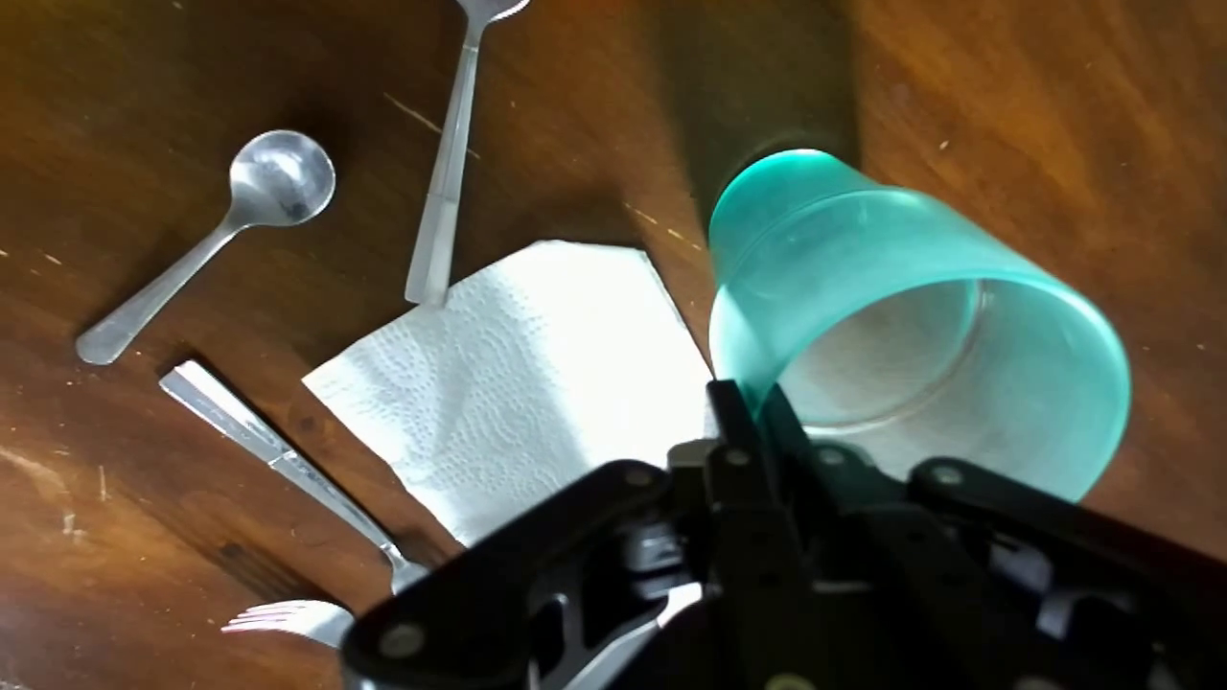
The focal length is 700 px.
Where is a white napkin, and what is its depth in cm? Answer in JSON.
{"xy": [538, 375], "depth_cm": 30.3}
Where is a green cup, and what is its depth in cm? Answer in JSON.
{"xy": [864, 239], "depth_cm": 16.2}
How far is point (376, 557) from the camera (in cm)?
34.0
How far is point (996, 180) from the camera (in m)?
0.290
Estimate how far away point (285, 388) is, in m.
0.288
